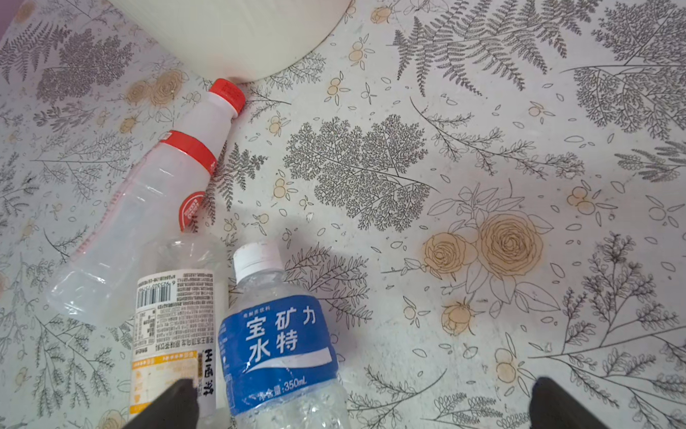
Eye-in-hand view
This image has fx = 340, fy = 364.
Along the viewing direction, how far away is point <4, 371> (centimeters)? 33.5 cm.
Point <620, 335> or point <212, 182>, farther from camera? Point <212, 182> is more distant.
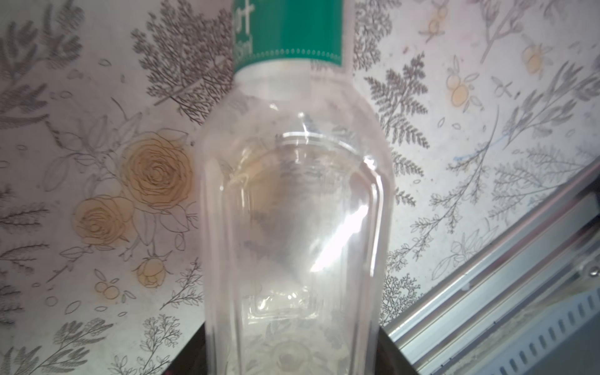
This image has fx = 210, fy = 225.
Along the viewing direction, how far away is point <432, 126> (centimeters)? 14.0 cm.
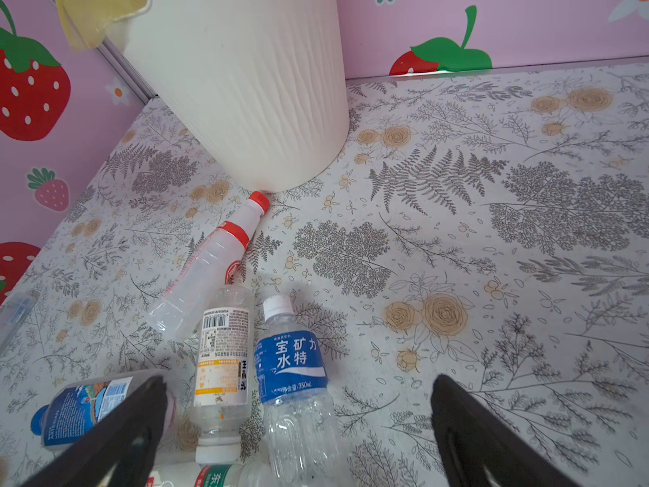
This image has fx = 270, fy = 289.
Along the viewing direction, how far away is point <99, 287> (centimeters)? 41.3 cm.
